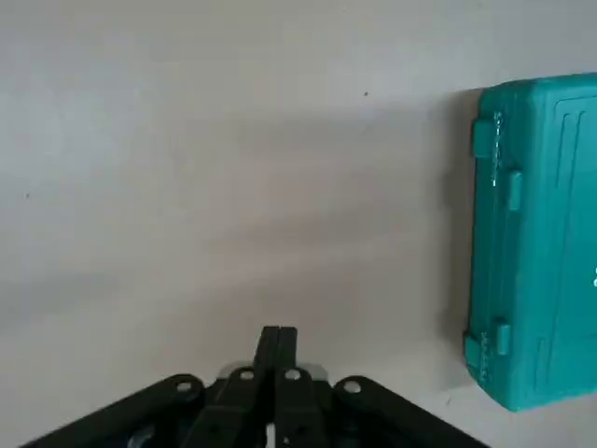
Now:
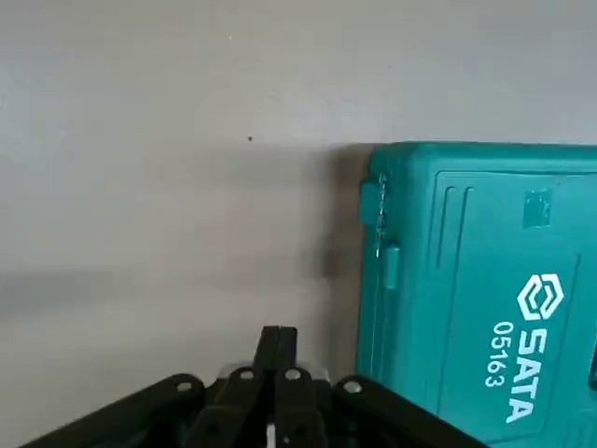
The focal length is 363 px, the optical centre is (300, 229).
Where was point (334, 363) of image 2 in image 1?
[457, 283]
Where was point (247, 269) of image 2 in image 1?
[381, 206]
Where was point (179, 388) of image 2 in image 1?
on the gripper
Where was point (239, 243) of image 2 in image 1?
[373, 185]
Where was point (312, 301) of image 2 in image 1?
[435, 229]
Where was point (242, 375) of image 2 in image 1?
on the gripper
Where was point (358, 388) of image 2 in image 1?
on the gripper
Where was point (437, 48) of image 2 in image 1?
out of view
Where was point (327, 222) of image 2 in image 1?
[444, 159]
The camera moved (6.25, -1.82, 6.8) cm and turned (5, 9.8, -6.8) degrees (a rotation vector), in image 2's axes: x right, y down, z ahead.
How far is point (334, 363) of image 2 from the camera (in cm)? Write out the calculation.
Same point in image 1: (457, 283)
Lens distortion: small
Without the rotation = (457, 283) rotated by (-5, -9.8, 6.8) degrees = (381, 326)
Shift in x = 381 - 334 = 47 px
Pixels from centre = 381 - 300 = 81 px
Depth = (focal length · move right - pixels from centre · move ahead) / shift = (363 · 6.25 - 81 · 6.8) / 47 = (2268.75 - 550.8) / 47 = 1717.95 / 47 = 36.6 cm
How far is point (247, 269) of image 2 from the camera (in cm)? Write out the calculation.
Same point in image 1: (381, 206)
Lens distortion: small
Without the rotation = (381, 206) rotated by (-5, -9.8, 6.8) degrees = (318, 244)
Shift in x = 318 - 247 = 71 px
Pixels from centre = 318 - 300 = 18 px
Depth = (focal length · move right - pixels from centre · move ahead) / shift = (363 · 6.25 - 18 · 6.8) / 71 = (2268.75 - 122.4) / 71 = 2146.35 / 71 = 30.2 cm
